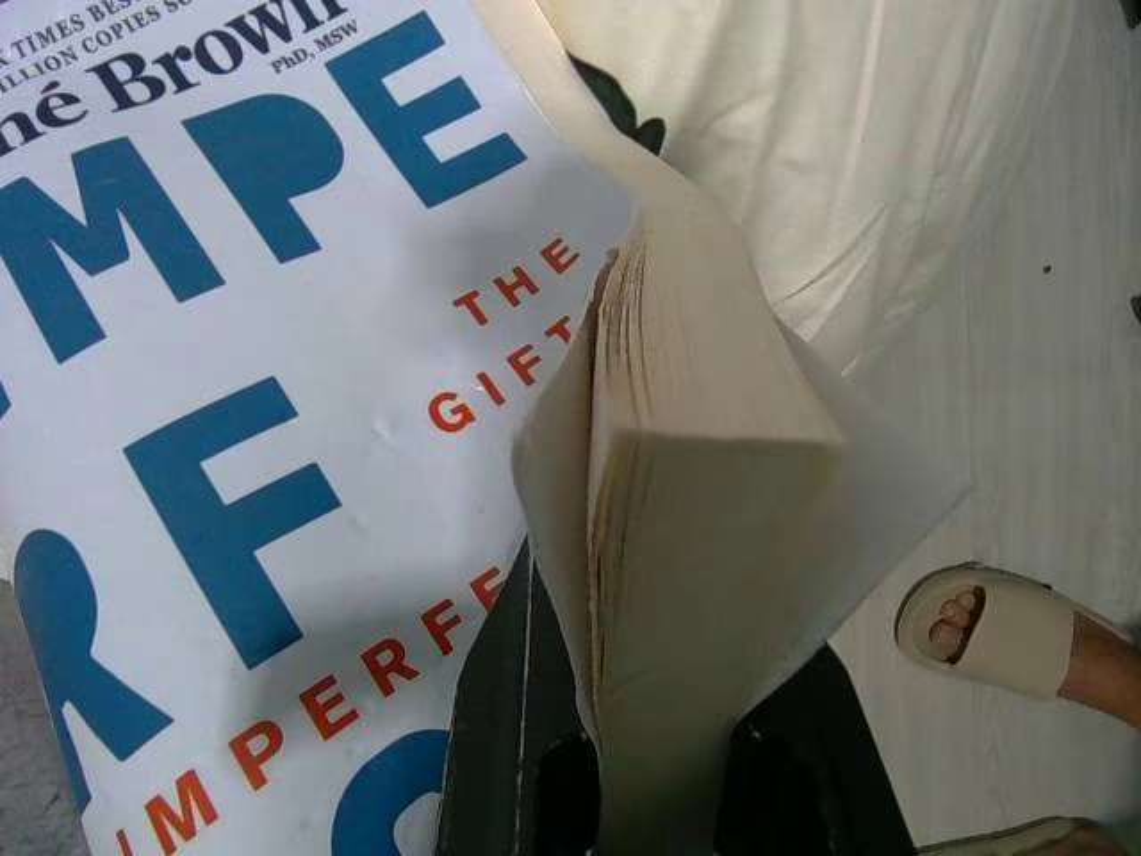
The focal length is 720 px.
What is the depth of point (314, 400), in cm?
11.6
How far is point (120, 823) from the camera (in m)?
0.097
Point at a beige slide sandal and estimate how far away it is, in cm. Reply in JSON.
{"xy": [1020, 641], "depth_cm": 65.2}
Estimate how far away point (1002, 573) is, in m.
0.685
